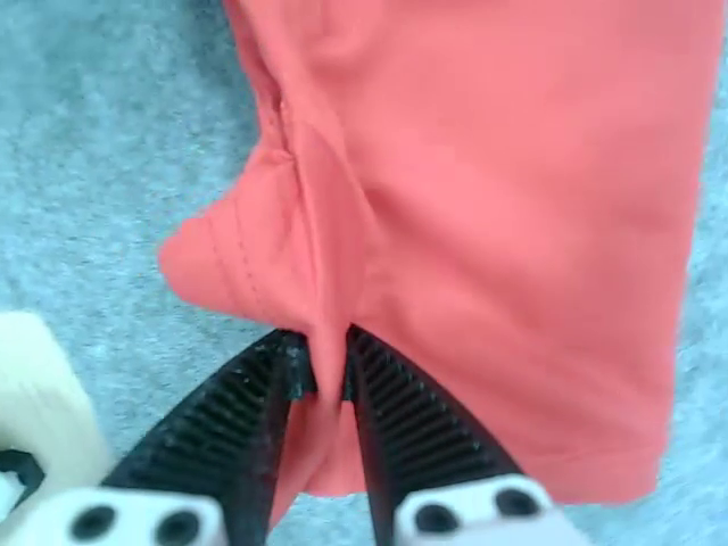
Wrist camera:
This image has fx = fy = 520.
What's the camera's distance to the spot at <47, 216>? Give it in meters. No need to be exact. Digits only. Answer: 0.16
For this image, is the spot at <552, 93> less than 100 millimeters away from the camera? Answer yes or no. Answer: No
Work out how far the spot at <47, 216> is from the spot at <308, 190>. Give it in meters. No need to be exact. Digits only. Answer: 0.09
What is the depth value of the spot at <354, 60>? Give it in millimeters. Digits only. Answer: 140
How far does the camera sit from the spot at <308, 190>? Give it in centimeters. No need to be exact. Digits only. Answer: 13
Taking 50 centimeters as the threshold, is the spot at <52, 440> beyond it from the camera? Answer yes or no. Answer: No
